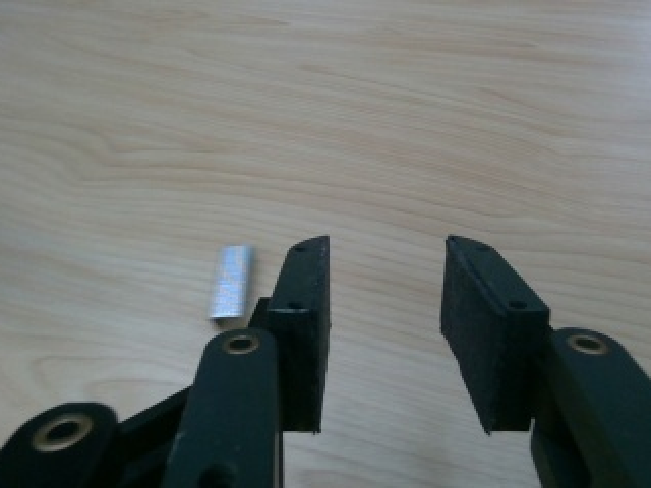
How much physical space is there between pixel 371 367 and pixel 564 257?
94 millimetres

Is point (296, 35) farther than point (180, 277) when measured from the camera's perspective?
Yes

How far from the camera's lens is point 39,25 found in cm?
37.8

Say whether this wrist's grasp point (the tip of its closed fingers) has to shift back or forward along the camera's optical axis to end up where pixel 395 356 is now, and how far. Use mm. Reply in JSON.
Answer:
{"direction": "forward", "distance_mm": 51}

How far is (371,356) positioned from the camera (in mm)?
164

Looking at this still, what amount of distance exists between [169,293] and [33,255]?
7.7cm

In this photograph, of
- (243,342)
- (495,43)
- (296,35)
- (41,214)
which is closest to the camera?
(243,342)

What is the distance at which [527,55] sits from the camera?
0.27 metres

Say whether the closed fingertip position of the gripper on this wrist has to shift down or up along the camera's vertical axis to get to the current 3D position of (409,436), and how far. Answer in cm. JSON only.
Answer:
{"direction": "down", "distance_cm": 5.8}

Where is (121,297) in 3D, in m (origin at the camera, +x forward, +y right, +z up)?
(0.195, -0.088, -0.023)

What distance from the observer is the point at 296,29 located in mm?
326

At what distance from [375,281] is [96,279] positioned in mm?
124

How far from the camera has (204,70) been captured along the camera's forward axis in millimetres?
305

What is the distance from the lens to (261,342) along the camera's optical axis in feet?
0.23

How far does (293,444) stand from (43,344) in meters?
0.11

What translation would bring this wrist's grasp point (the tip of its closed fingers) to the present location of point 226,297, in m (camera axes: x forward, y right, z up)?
(0.064, -0.054, -0.015)

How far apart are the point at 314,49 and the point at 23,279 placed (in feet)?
0.73

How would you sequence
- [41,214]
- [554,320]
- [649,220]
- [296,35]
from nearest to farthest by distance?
[554,320]
[649,220]
[41,214]
[296,35]

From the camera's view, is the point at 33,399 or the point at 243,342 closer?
the point at 243,342

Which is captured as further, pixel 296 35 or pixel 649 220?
pixel 296 35

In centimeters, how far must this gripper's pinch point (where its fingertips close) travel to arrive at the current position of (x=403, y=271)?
7.6

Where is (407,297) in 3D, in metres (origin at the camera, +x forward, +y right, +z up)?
(0.178, 0.034, -0.022)

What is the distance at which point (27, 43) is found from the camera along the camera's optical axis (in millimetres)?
359

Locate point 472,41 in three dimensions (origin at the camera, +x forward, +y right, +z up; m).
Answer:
(0.291, 0.100, 0.136)

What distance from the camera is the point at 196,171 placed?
0.24m

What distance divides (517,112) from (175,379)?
217 mm

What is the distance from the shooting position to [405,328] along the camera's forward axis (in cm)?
17.0
